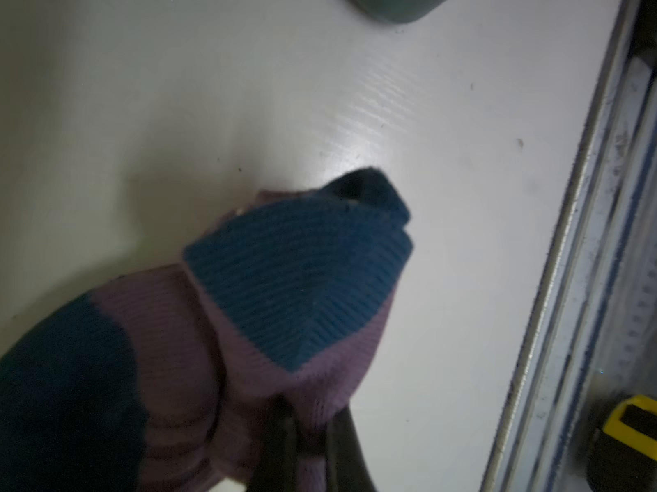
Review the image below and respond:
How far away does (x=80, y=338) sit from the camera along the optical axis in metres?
0.081

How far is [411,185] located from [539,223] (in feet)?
0.323

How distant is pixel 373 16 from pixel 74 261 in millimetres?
136

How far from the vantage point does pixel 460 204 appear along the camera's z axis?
14.4 cm

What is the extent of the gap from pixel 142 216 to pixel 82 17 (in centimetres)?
5.6

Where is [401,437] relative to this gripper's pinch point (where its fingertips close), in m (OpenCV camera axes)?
(0.046, 0.046, 0.058)

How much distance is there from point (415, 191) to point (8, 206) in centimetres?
14.6

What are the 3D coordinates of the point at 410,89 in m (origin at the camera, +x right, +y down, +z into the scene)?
(0.035, -0.063, 0.121)

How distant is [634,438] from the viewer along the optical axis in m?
0.194

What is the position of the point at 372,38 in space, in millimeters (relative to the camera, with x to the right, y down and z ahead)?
(17, -78, 111)

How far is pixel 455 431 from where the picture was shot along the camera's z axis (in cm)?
16.9

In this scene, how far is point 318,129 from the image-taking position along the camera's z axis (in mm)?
108

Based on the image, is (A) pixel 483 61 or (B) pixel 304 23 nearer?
(B) pixel 304 23

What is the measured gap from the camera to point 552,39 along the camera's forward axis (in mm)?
152

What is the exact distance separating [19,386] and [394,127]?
0.514ft

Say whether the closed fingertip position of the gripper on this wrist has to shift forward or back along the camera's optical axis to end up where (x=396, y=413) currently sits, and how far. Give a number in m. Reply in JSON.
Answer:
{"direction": "forward", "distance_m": 0.053}

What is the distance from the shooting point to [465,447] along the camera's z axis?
0.575 feet

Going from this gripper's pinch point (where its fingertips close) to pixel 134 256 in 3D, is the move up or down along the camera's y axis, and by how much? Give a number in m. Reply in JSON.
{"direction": "up", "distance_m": 0.047}

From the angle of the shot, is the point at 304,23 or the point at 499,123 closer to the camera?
the point at 304,23

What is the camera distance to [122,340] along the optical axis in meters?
0.084

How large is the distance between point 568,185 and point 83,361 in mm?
254

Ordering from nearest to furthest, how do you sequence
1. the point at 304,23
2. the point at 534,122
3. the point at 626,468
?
the point at 304,23 → the point at 534,122 → the point at 626,468

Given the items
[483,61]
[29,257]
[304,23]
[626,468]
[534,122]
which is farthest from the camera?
[626,468]

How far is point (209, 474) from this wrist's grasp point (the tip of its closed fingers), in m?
0.047

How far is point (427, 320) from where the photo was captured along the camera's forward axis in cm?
14.7

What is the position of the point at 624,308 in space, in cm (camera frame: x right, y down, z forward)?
(21.8, 4.3, 21.7)

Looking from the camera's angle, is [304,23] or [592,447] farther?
[592,447]
